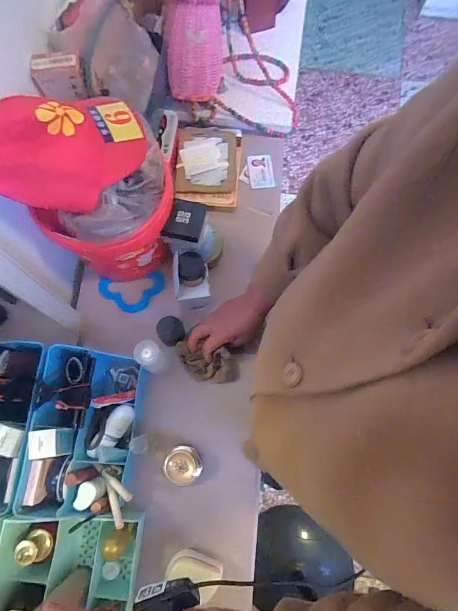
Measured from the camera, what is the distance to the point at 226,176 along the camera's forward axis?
0.784m

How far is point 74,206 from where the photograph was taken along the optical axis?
49.8 cm

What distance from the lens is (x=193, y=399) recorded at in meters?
0.631

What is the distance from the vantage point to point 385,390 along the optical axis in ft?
0.657

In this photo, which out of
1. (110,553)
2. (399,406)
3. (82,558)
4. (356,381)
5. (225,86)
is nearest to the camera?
(399,406)

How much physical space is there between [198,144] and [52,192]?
1.409ft

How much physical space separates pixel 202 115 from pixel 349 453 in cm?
83.0

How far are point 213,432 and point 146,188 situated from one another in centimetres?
45.1

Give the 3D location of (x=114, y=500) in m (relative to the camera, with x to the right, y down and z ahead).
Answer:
(-0.186, 0.319, 0.485)

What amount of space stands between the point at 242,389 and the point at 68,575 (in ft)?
1.404

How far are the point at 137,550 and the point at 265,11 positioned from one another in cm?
127.3

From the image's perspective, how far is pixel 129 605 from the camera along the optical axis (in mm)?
418

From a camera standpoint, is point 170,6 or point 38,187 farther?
point 170,6

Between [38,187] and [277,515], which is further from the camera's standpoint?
[277,515]

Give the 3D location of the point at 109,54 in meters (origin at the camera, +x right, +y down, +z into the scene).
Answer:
(-0.218, -0.441, 0.659)

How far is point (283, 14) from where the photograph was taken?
3.150 ft

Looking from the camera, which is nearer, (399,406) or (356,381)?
(399,406)

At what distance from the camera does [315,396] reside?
0.253 meters

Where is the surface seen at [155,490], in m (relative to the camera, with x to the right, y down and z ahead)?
(-0.137, 0.346, 0.559)

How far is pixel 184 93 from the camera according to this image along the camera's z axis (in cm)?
80.4

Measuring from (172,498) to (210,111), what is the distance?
2.776ft

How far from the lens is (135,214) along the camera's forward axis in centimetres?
51.3

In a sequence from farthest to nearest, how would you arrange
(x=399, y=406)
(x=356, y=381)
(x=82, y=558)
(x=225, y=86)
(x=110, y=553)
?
(x=225, y=86) → (x=82, y=558) → (x=110, y=553) → (x=356, y=381) → (x=399, y=406)
